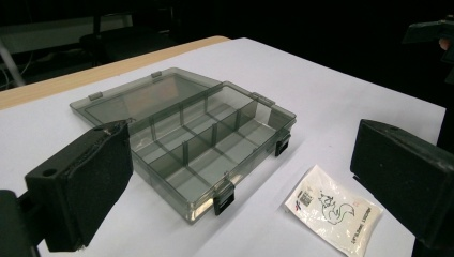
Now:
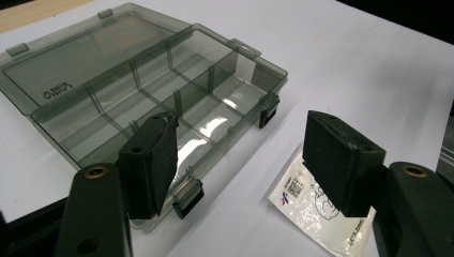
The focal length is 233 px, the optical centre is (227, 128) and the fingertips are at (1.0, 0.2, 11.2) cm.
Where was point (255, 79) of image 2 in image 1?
[270, 121]
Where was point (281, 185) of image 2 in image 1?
[294, 196]
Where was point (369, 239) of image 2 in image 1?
[370, 240]
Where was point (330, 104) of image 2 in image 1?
[332, 142]
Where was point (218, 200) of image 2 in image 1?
[245, 206]
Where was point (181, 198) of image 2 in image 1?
[220, 194]
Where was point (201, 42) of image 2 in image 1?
[229, 94]
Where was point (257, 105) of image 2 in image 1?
[273, 136]
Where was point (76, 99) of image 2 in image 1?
[143, 126]
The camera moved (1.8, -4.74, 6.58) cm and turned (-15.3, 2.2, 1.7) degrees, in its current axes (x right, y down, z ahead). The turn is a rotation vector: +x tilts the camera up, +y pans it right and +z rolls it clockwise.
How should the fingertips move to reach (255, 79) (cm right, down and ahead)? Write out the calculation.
Match in image 1: (270, 121)
Lens distortion: small
Without the rotation = (270, 121) rotated by (15.3, -2.2, -1.7) degrees = (261, 56)
Shift in y = 56 - 79 = -23 px
Pixels from centre = 56 - 128 = -72 px
Depth = (focal length * move down - pixels from centre * move ahead) / shift = (233 * (-4.74) - (-72) * 6.58) / (-23) = (-1104.42 - (-473.76)) / (-23) = -630.66 / (-23) = 27.4 cm
Right of the camera = (x - centre x) * depth / focal length = (255 - 227) * 27.4 / 233 = 3.3 cm
Down from the camera = (y - centre y) * depth / focal length = (79 - 128) * 27.4 / 233 = -5.8 cm
From the fingertips = (right, down, depth) - fingertips = (3.3, -5.8, 27.4) - (1.0, 0.2, 11.2) = (2.3, -6.0, 16.2) cm
Between the fingers? no
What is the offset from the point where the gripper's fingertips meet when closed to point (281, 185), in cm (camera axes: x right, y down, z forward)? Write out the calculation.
Match in image 1: (294, 196)
Lens distortion: small
Without the rotation = (294, 196) rotated by (15.3, -2.2, -1.7) degrees = (283, 130)
Shift in y = 130 - 185 = -55 px
Pixels from centre = 130 - 128 = 2 px
Depth = (focal length * move down - pixels from centre * move ahead) / shift = (233 * (-4.74) - 2 * 6.58) / (-55) = (-1104.42 - 13.16) / (-55) = -1117.58 / (-55) = 20.3 cm
Right of the camera = (x - centre x) * depth / focal length = (281 - 227) * 20.3 / 233 = 4.7 cm
Down from the camera = (y - centre y) * depth / focal length = (185 - 128) * 20.3 / 233 = 5.0 cm
From the fingertips = (right, down, depth) - fingertips = (4.7, 5.0, 20.3) - (1.0, 0.2, 11.2) = (3.7, 4.8, 9.1) cm
Between the fingers? no
